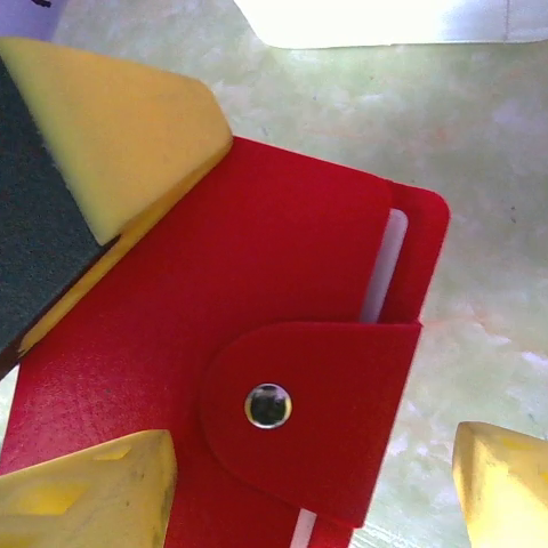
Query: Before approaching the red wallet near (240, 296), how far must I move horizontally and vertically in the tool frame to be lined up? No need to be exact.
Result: Left 2 centimeters, up 3 centimeters.
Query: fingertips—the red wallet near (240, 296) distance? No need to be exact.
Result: 4 centimeters.
